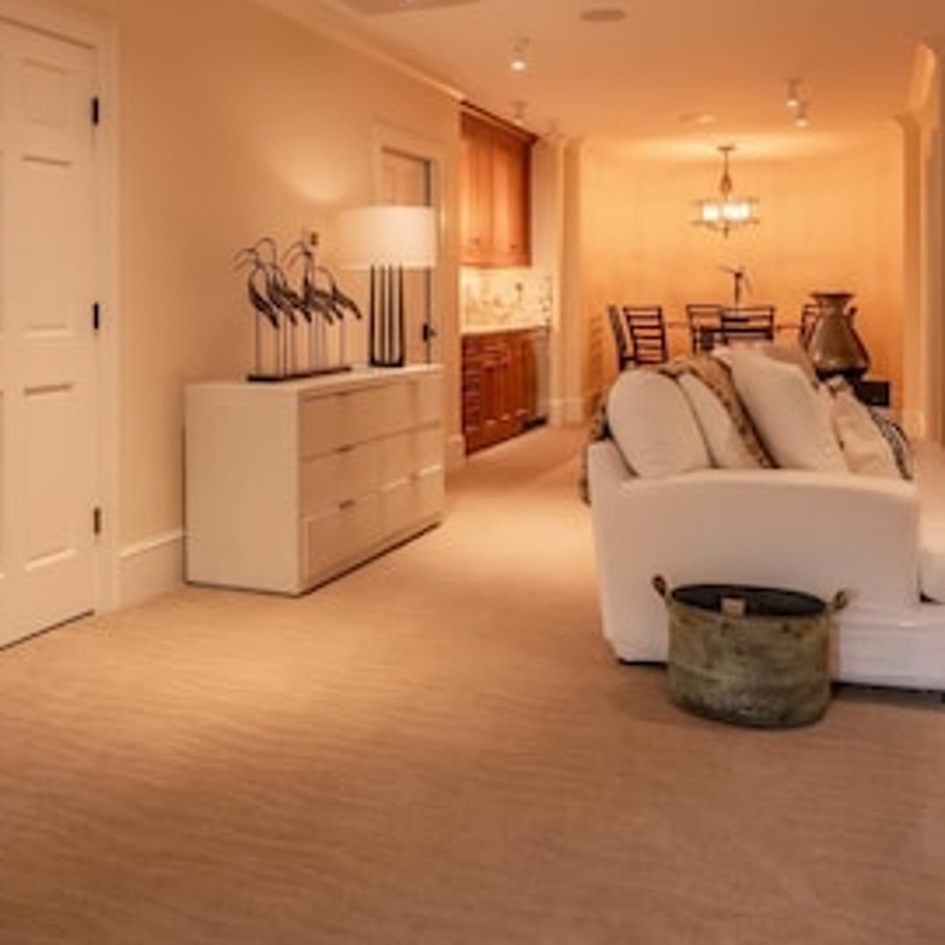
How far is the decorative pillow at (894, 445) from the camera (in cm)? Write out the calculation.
Opposite edges: (870, 402), (908, 479)
True span ~ 32.1 cm
Span in the image = sqrt((908 - 870)**2 + (479 - 402)**2) = 86 px
Focal length ~ 1110 px
Distance = focal length * true span / span in the image = 1110 * 32.1 / 86 = 414.3 cm
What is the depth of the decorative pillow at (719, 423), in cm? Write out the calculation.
Opposite edges: (691, 373), (741, 469)
True span ~ 34.6 cm
Span in the image = sqrt((741 - 691)**2 + (469 - 373)**2) = 108 px
Distance = focal length * true span / span in the image = 1110 * 34.6 / 108 = 355.6 cm
